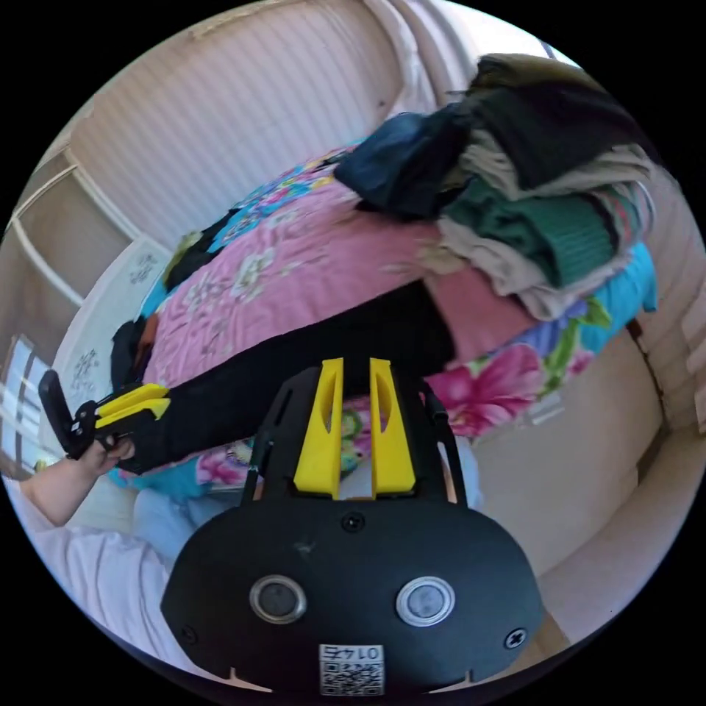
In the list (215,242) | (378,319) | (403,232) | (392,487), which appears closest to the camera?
(392,487)

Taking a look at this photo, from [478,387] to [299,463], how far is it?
18.9 cm

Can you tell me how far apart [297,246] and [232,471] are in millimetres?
436

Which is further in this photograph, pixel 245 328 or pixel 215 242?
pixel 215 242

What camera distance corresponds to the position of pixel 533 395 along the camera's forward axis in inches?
6.69

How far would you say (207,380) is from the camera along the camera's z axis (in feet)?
1.029

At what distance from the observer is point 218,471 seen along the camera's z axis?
0.847 feet

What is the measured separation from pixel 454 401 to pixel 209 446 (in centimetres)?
34.8

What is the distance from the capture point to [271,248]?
0.440m

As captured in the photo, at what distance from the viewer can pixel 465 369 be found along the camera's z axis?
0.190m

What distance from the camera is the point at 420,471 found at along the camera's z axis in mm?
61

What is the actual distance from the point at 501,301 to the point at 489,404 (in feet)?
0.368

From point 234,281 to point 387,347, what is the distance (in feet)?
1.501

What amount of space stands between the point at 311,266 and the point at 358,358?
8.10 inches

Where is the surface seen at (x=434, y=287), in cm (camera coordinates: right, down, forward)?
(9.5, -8.8, 22.9)

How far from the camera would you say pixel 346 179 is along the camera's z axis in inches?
11.20

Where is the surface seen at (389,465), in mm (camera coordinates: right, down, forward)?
(12, 35, 64)

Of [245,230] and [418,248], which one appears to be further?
[245,230]

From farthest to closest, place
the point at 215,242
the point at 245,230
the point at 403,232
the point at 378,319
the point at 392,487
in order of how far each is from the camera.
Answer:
the point at 215,242, the point at 245,230, the point at 403,232, the point at 378,319, the point at 392,487

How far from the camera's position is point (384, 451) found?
0.069m

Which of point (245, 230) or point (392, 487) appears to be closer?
point (392, 487)

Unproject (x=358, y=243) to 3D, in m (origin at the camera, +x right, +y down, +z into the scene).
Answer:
(0.005, -0.195, 0.312)

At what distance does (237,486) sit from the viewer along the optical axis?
0.263 metres
